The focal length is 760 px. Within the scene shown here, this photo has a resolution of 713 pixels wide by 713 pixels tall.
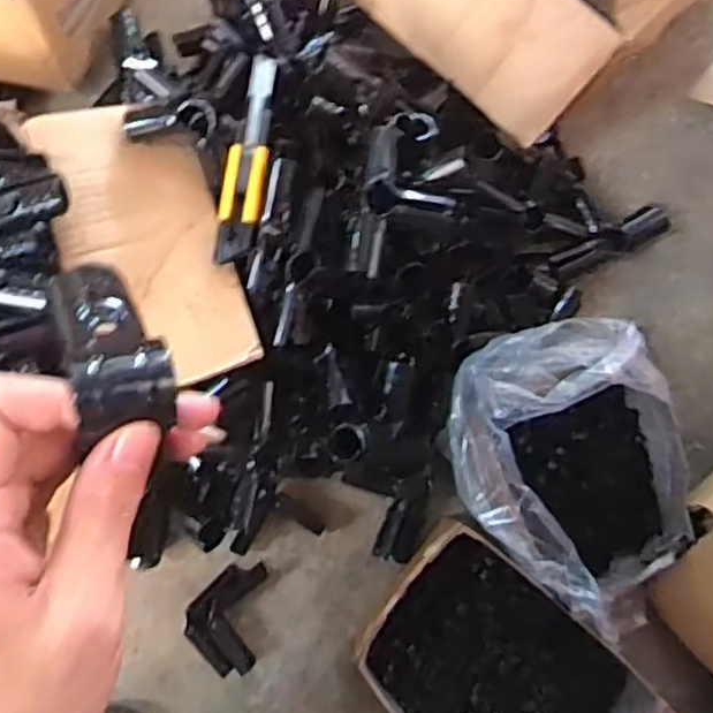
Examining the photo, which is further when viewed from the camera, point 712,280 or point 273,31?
point 712,280

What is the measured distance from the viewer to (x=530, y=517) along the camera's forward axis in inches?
24.82

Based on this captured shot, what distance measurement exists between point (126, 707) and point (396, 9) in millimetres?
691

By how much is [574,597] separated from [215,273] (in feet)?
1.26

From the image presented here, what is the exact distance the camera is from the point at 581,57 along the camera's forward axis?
683 mm

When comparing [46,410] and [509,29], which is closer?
[46,410]

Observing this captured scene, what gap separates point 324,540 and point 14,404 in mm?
512

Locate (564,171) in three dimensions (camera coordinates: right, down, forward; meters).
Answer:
(0.212, -0.190, 0.758)

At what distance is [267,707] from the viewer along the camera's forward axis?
705mm

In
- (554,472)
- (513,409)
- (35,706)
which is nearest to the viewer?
(35,706)

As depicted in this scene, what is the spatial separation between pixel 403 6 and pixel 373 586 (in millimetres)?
560

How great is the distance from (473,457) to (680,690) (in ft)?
0.97

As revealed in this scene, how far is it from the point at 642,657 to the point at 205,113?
0.61 m

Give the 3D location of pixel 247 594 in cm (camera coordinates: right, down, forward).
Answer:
(-9.8, 21.0, 71.1)

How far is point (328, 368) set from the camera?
0.66 metres

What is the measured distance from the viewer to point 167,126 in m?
0.62

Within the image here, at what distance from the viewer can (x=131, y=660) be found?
69.9 centimetres

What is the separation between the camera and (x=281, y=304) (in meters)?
0.64

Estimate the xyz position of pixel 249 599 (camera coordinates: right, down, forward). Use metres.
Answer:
(-0.096, 0.214, 0.713)

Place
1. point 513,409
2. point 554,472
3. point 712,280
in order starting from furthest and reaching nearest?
point 712,280 > point 554,472 > point 513,409

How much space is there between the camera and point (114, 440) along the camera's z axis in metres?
0.25

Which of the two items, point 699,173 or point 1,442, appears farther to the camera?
point 699,173

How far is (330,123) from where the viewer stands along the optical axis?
67.9 centimetres
